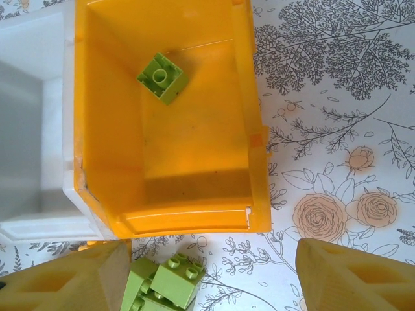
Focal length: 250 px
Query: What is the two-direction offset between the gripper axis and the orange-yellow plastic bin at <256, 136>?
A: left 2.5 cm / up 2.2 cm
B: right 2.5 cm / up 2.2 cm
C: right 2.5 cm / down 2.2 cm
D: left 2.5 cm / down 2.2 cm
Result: B
